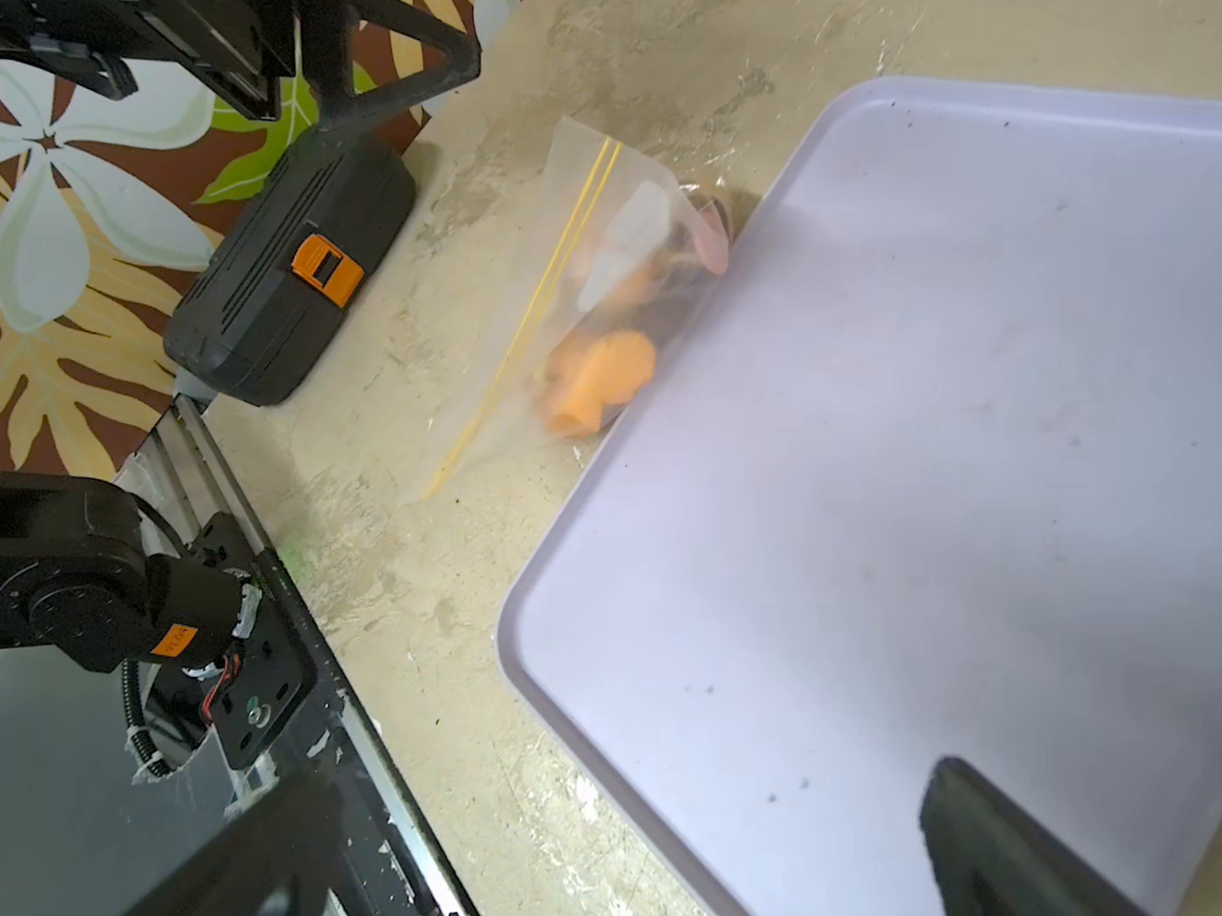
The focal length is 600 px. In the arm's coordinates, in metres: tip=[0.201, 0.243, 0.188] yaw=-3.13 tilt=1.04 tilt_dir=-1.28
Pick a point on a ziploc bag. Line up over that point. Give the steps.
Ziploc bag: pixel (623, 260)
Where the gripper would land: (822, 809)
Error right in the image ≈ -0.049 m
Error up in the image ≈ 0.221 m
Image right, in the arm's axes = (cos(yaw), sin(yaw)) = (cos(-3.13), sin(-3.13)) = (-1.000, -0.012)
Image up, in the arm's axes = (-sin(yaw), cos(yaw)) = (0.012, -1.000)
Move = error right × image right + error up × image up = -0.049 × (-1.000, -0.012) + 0.221 × (0.012, -1.000) = (0.052, -0.220) m
Target = tip + move = (0.201, 0.243) + (0.052, -0.220) = (0.253, 0.023) m
Distance to move = √(0.052² + (-0.220)²) = 0.226 m
Already lined up (within 0.02 m)? 0.226 ≥ 0.02, so no
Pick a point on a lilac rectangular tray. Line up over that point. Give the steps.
Lilac rectangular tray: pixel (973, 508)
Where the gripper would land: (822, 809)
Error right in the image ≈ 0.077 m
Error up in the image ≈ 0.102 m
Image right, in the arm's axes = (cos(yaw), sin(yaw)) = (cos(-3.13), sin(-3.13)) = (-1.000, -0.012)
Image up, in the arm's axes = (-sin(yaw), cos(yaw)) = (0.012, -1.000)
Move = error right × image right + error up × image up = 0.077 × (-1.000, -0.012) + 0.102 × (0.012, -1.000) = (-0.076, -0.103) m
Target = tip + move = (0.201, 0.243) + (-0.076, -0.103) = (0.125, 0.140) m
Distance to move = √((-0.076)² + (-0.103)²) = 0.128 m
Already lined up (within 0.02 m)? 0.128 ≥ 0.02, so no
